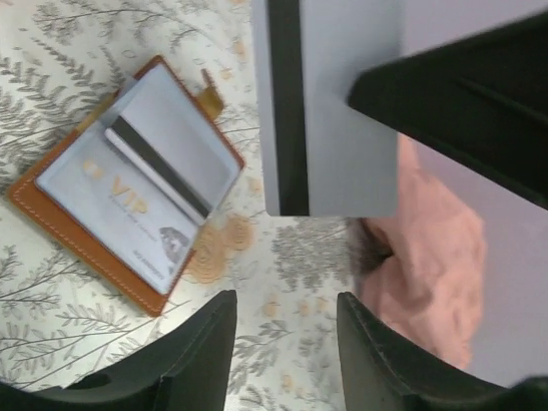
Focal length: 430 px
Q: Measure how far the brown card holder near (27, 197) is from the gripper's fingertips. Report lengths in centimeters.
A: 14.9
